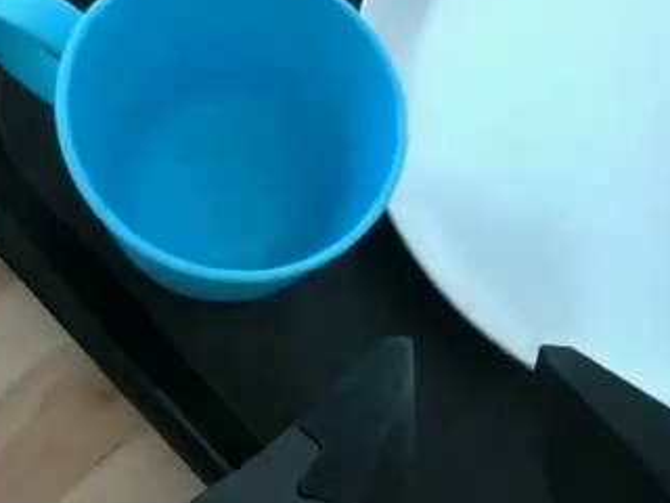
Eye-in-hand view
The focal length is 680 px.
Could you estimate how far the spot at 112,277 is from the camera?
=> 24.4 cm.
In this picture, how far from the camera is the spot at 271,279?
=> 16.5 cm.
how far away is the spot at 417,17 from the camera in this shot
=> 27.8 cm.
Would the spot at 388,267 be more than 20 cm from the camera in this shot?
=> Yes.
